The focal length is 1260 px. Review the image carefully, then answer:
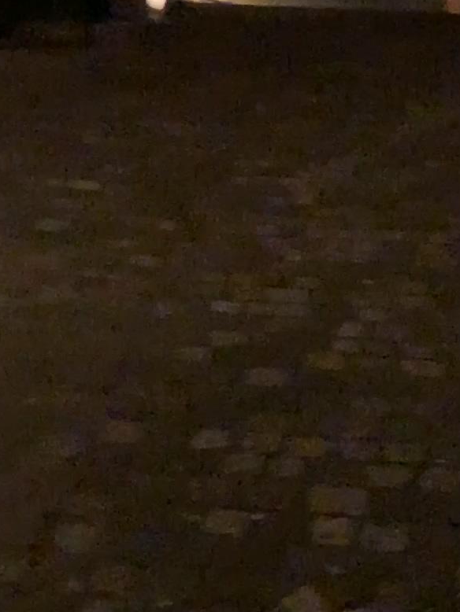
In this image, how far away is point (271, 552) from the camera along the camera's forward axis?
2256mm

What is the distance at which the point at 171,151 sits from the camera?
172 inches

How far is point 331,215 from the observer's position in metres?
3.97

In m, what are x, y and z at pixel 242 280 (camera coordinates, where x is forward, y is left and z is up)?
(3.50, -0.03, 0.07)

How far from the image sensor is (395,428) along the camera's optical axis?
2.71 metres

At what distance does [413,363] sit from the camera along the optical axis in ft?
9.91

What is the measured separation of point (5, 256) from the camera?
137 inches

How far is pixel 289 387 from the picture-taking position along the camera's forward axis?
289cm

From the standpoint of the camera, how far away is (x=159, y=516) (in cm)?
235

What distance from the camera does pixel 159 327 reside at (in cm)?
318
